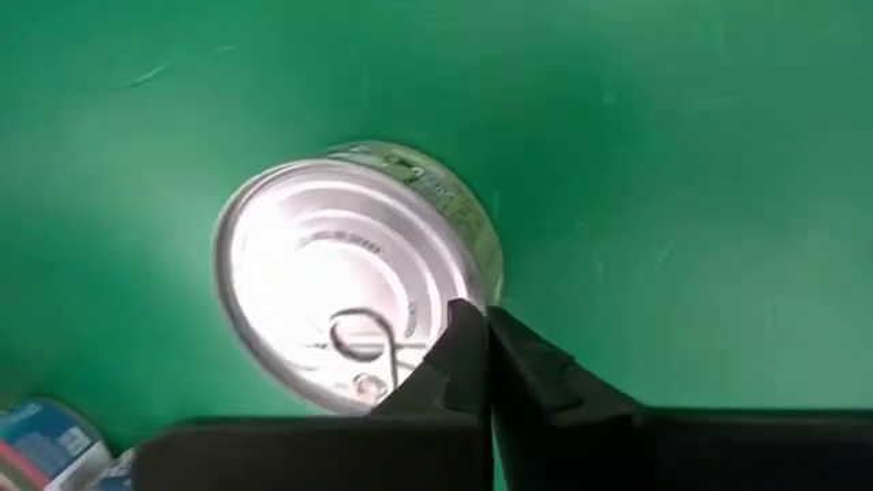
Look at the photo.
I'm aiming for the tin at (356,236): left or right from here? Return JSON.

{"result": "left"}

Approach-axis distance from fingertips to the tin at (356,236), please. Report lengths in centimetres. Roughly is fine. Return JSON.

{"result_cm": 2}

